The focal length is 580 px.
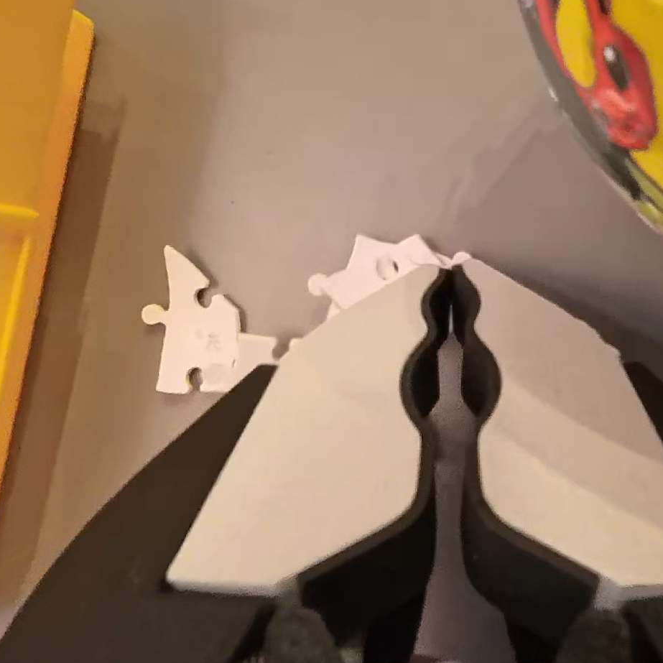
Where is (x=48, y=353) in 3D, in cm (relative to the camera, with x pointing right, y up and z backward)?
(-7.9, -0.5, -19.6)

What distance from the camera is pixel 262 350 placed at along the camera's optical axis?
165mm

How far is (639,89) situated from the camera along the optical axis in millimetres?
50

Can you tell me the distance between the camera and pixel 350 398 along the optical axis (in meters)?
0.090

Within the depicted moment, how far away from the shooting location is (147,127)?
17.8 centimetres

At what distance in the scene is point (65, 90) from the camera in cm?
17.7

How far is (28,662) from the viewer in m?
0.065

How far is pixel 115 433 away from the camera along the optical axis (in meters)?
0.189

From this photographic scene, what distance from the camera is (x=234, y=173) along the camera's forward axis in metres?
0.168

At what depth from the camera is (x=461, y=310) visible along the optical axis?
0.374ft
